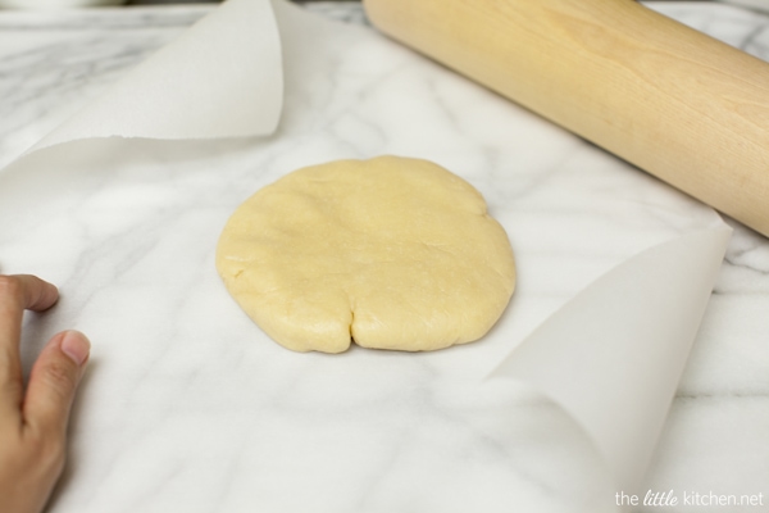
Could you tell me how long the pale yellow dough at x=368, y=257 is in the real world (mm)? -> around 140 mm
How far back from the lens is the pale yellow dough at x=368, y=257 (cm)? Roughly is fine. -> around 54 cm
